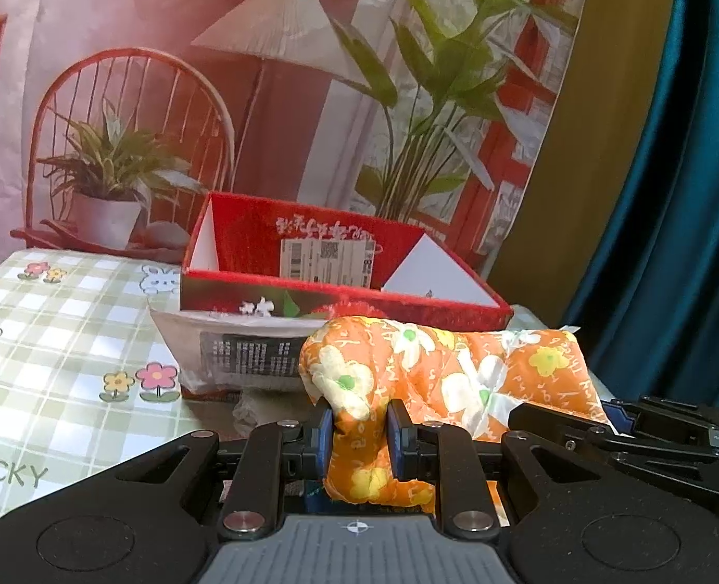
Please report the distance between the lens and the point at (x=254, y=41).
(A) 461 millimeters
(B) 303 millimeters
(A)
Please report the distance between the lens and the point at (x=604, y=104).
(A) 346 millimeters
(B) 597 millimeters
(B)
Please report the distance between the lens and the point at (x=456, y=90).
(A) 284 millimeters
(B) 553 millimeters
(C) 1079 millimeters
(B)
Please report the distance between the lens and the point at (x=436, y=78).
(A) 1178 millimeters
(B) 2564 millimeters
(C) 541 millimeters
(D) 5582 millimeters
(C)
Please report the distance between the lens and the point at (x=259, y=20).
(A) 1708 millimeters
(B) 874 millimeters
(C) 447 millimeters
(C)
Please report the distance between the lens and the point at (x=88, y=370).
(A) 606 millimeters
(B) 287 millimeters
(B)
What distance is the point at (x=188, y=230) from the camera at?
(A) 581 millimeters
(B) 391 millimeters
(A)
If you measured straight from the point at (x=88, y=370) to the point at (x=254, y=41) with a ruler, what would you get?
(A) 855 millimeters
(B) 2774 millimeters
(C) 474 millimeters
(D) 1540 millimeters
(C)
